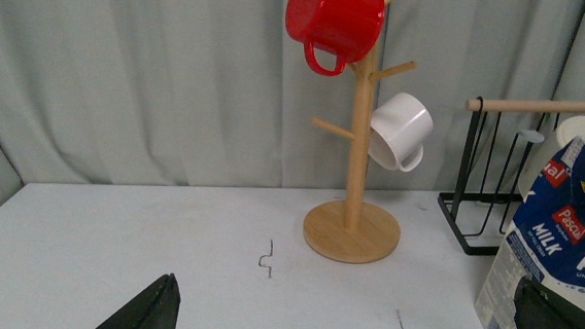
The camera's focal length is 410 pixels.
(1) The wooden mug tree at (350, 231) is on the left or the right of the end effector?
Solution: Right
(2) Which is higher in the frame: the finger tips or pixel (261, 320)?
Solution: The finger tips
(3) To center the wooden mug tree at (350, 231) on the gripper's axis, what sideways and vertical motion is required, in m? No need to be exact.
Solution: 0.05 m right, 0.23 m down
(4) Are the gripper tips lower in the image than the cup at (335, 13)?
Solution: Yes
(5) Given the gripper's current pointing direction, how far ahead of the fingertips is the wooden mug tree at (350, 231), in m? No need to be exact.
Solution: About 0.35 m
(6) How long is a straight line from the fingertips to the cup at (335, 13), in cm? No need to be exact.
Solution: About 31 cm
